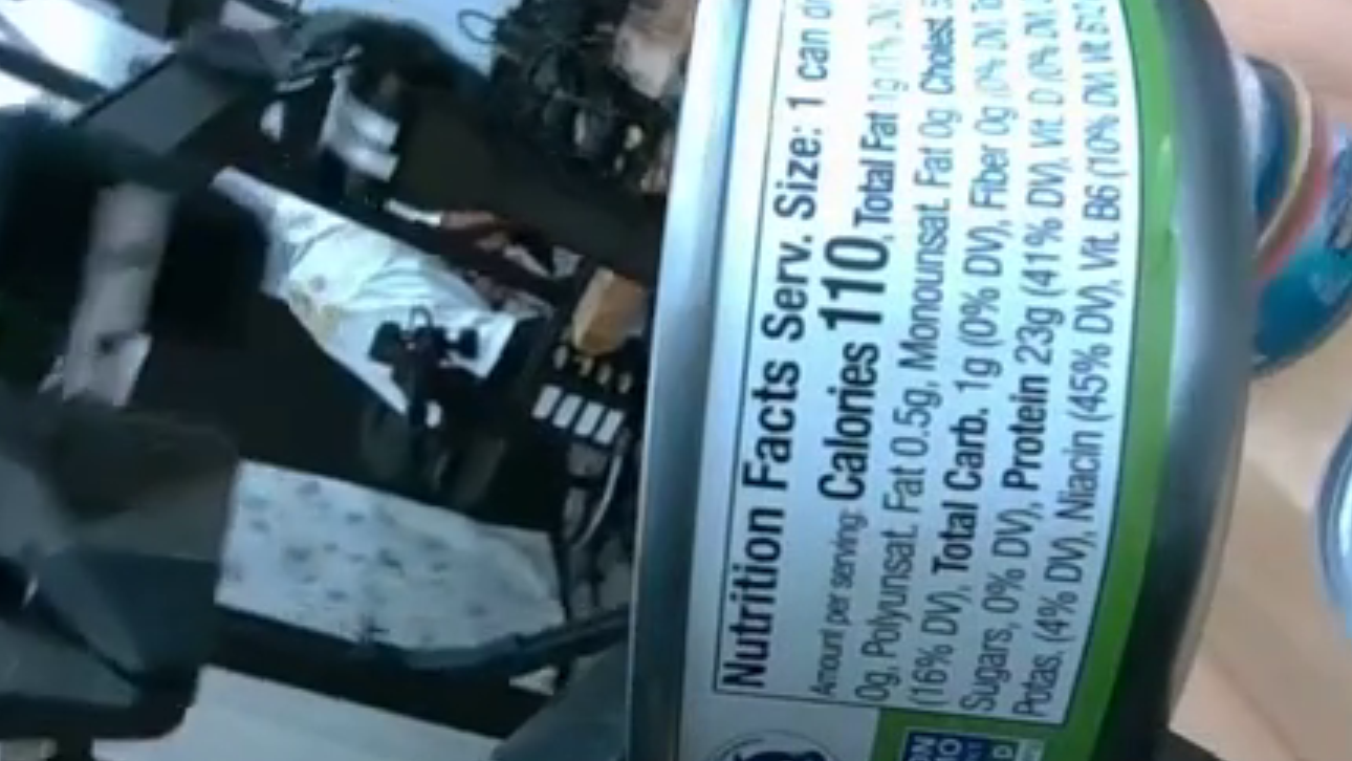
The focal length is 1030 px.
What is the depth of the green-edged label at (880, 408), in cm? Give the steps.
Actual size ≈ 2.7 cm
Opposite edges: (717, 393), (1164, 435)
Apparent size = √((1164 − 717)² + (435 − 393)²) = 449 px
Distance from the camera = focal length × actual size / apparent size = 1030 × 2.7 / 449 = 6.2 cm
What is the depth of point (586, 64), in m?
1.597
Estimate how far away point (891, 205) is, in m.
0.060
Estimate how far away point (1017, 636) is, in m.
0.064
